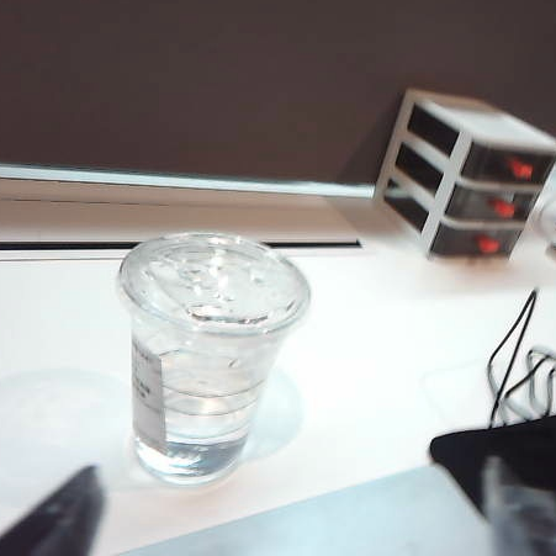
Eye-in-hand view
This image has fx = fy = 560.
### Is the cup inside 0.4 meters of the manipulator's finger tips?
Yes.

